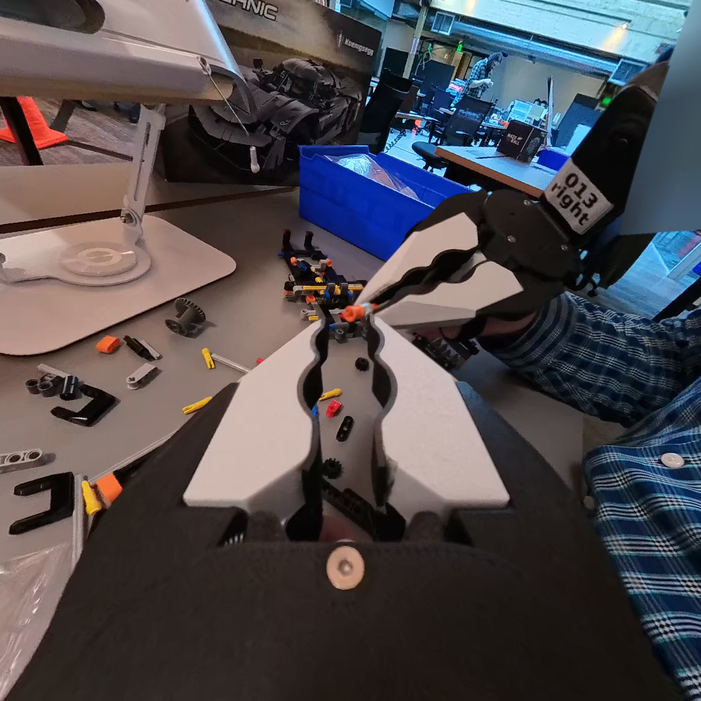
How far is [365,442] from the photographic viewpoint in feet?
0.797

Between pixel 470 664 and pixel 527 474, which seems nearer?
pixel 470 664

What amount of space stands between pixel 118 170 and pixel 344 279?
416mm

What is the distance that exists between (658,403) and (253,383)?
0.405m

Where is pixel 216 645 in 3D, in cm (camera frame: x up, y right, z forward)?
(-4.0, -1.8, 4.1)

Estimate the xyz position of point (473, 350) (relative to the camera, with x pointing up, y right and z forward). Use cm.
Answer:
(0.1, 12.8, 32.5)

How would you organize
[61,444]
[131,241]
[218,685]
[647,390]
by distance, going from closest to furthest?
[218,685] → [61,444] → [647,390] → [131,241]

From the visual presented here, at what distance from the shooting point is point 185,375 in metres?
0.245

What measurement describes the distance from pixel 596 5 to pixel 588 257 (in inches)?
223.42

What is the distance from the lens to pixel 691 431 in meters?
0.228

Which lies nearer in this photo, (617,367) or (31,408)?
(31,408)

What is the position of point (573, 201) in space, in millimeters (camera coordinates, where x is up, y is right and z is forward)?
(94, 139, 196)

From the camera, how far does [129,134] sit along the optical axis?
9.183 ft

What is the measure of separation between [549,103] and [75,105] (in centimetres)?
416.3

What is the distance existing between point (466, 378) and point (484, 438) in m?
0.277

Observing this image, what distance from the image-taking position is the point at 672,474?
210mm

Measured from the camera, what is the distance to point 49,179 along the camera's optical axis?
41.3 cm

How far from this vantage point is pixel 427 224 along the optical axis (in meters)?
0.189

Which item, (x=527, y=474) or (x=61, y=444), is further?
(x=61, y=444)

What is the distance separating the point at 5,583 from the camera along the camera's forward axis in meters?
0.138

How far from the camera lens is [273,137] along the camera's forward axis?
553mm

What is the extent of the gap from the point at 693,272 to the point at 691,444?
5.114 m

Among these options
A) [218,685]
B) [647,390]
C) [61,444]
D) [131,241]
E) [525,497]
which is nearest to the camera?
[218,685]
